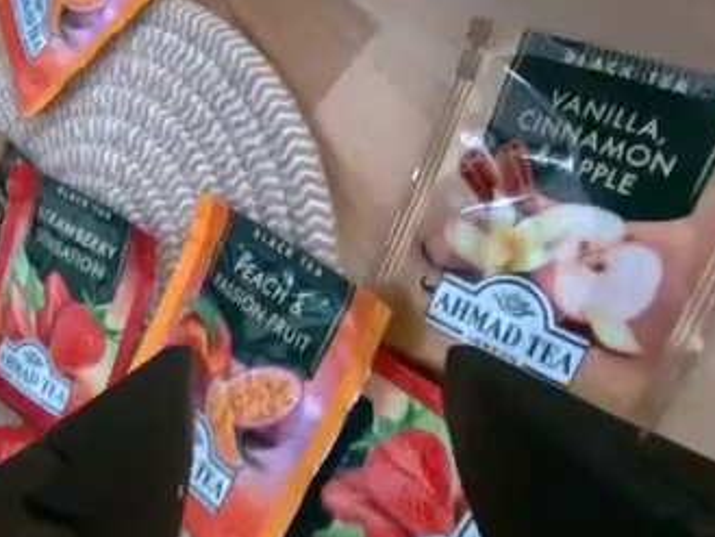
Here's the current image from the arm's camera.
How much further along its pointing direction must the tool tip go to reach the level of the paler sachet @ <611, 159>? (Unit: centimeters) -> 4
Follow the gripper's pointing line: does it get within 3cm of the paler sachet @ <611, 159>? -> No.
